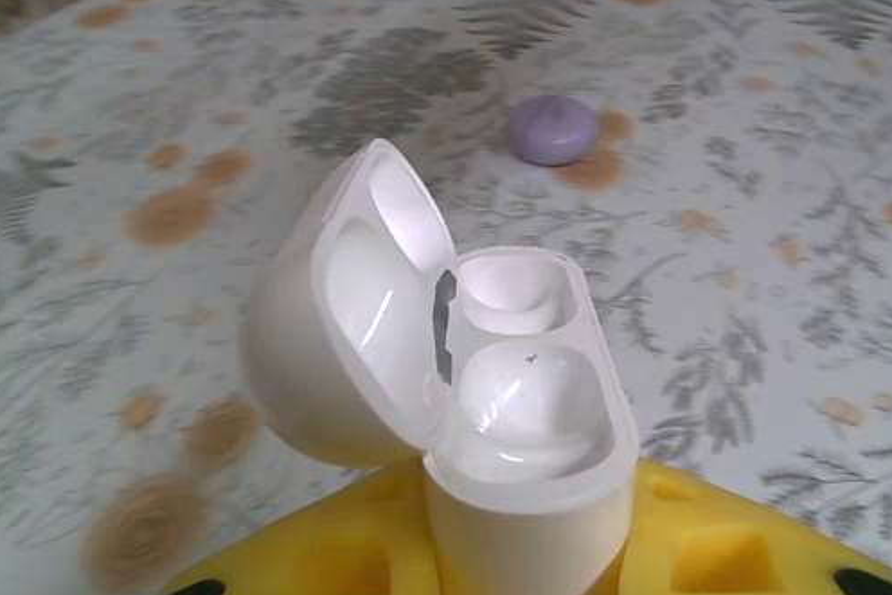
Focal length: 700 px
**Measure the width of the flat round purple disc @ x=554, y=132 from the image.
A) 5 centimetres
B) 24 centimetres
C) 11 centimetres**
A

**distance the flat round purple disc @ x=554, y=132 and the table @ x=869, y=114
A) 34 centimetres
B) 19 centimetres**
B

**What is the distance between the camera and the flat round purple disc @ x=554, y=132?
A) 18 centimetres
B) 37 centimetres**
B

